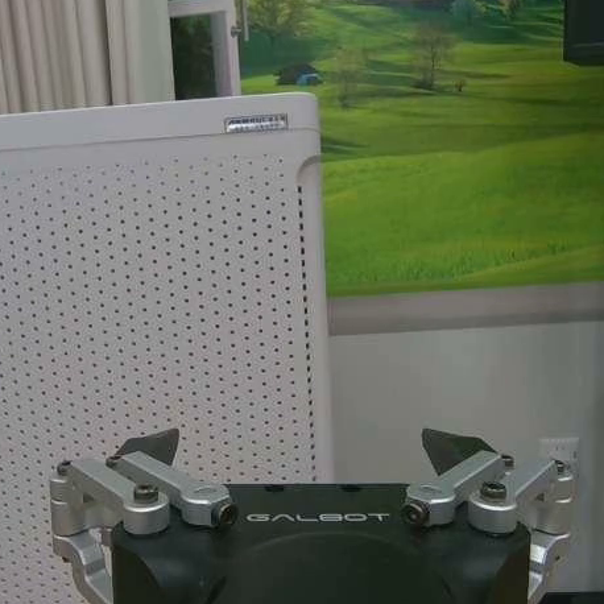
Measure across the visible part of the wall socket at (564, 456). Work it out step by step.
Real span ~ 7.7 cm
Opposite edges: (541, 456), (578, 456)
Span in pixels = 578 - 541 = 37 px
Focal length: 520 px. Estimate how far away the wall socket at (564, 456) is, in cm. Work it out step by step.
Distance from the camera = focal length * real span / span in pixels = 520 * 7.7 / 37 = 108.2 cm
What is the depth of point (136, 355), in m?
0.617
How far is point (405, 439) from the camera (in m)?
1.162
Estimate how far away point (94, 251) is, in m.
0.603
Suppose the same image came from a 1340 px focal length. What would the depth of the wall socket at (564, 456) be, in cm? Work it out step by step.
Distance from the camera = focal length * real span / span in pixels = 1340 * 7.7 / 37 = 278.9 cm
